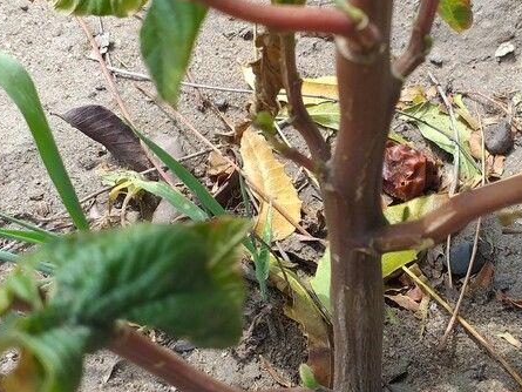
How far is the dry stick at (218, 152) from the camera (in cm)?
63.1
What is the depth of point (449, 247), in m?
0.58
